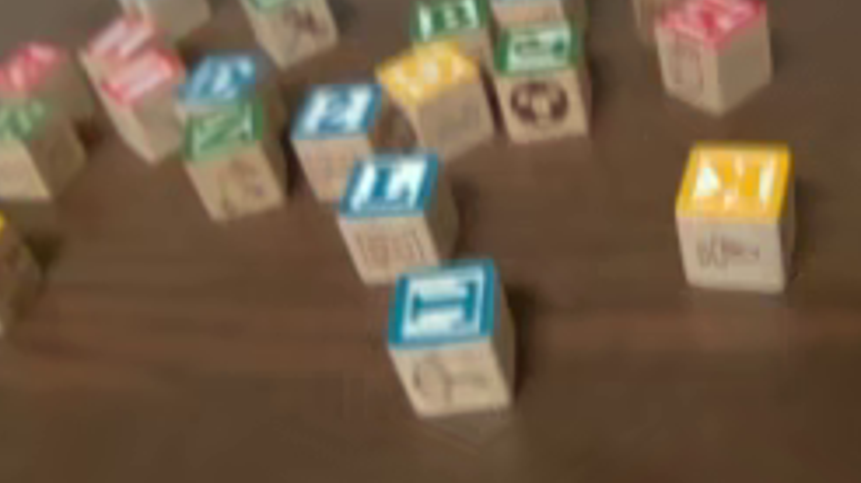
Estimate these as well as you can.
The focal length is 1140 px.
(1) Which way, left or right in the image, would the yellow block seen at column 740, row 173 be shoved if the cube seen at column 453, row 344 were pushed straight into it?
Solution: right
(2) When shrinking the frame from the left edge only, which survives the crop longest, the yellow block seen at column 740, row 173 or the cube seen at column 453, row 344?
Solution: the yellow block
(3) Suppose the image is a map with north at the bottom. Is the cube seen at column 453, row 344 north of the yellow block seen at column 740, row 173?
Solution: yes
